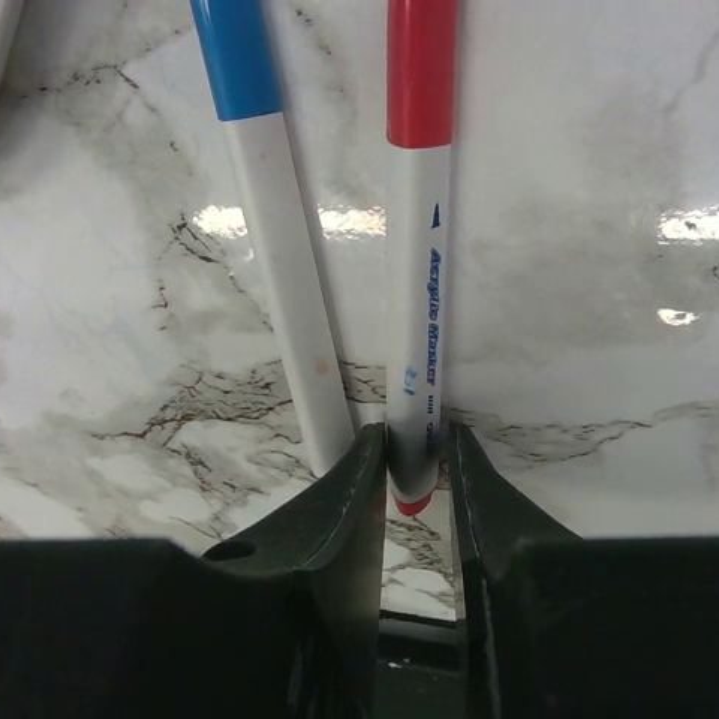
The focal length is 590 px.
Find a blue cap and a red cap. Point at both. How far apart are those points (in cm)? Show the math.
Blue cap: pixel (231, 26), depth ≈ 10.6 cm
Red cap: pixel (420, 23), depth ≈ 10.0 cm
Gap across the image ≈ 3.5 cm
Depth gap = 10.6 − 10.0 = 0.6 cm
Distance = √(gap across the image² + depth gap²) = √(3.5² + 0.6²) = 3.6 cm
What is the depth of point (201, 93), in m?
0.121
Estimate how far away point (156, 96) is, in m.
0.123
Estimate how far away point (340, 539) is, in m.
0.086
